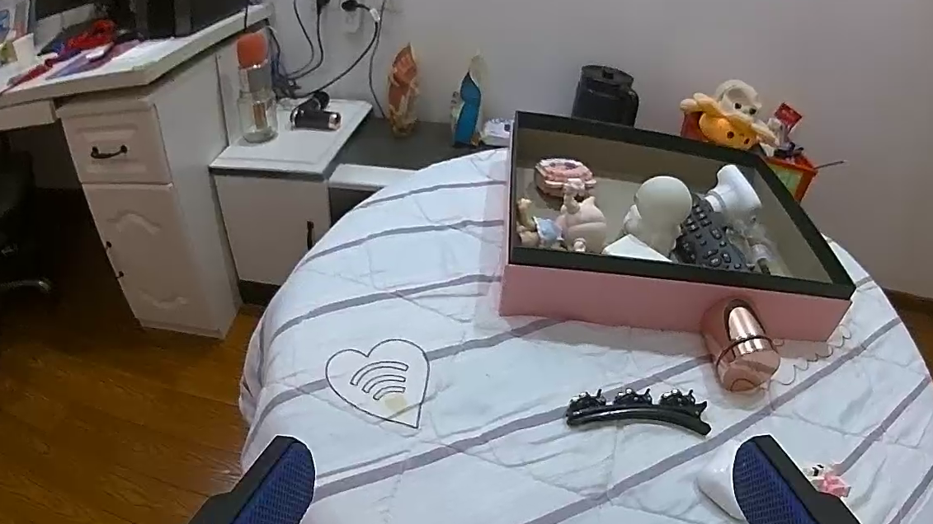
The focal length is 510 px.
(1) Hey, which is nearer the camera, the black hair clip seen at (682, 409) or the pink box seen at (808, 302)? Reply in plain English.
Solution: In this photo, of the black hair clip seen at (682, 409) and the pink box seen at (808, 302), the one closer to the camera is the black hair clip.
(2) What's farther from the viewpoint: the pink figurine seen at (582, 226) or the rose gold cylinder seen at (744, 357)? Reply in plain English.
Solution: Of the pair the pink figurine seen at (582, 226) and the rose gold cylinder seen at (744, 357), the one farther out is the pink figurine.
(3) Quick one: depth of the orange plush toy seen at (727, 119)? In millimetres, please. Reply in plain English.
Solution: From where the picture was taken, the orange plush toy seen at (727, 119) is about 1044mm away.
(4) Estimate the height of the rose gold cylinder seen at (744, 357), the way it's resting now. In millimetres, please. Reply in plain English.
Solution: As it sits, the rose gold cylinder seen at (744, 357) is 35mm tall.
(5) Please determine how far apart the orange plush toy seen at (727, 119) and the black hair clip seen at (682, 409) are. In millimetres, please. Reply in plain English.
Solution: The estimated distance from the black hair clip seen at (682, 409) to the orange plush toy seen at (727, 119) is 951mm.
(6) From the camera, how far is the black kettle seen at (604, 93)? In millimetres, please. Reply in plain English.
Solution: From the viewpoint of this photo, the black kettle seen at (604, 93) is 1129mm away.
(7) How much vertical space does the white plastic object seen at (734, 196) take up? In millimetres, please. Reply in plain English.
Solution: The white plastic object seen at (734, 196) stands 56mm high.
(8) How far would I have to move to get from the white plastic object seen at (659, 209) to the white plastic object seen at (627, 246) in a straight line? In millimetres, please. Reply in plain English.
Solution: Taking depth into account, the white plastic object seen at (659, 209) and the white plastic object seen at (627, 246) are 41mm apart.
